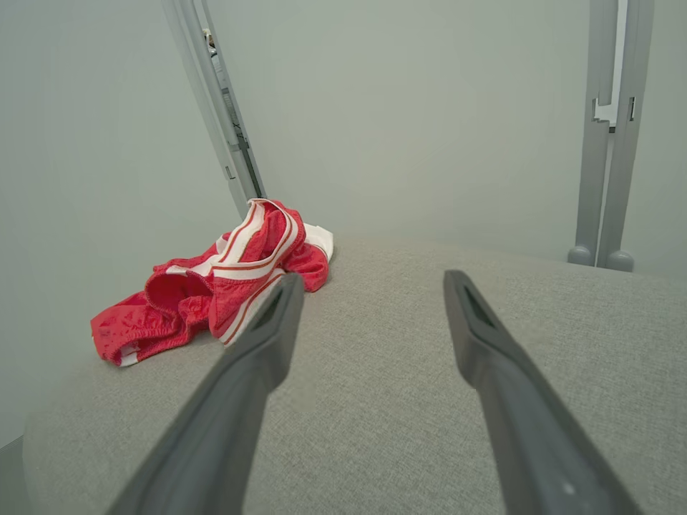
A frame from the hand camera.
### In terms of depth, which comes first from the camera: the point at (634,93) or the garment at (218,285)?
the garment at (218,285)

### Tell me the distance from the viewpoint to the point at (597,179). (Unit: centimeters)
58.8cm

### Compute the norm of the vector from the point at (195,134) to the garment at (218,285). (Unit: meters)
0.695m

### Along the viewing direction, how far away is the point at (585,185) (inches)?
23.8in

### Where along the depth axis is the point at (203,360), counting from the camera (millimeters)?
385mm

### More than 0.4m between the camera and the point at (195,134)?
yes

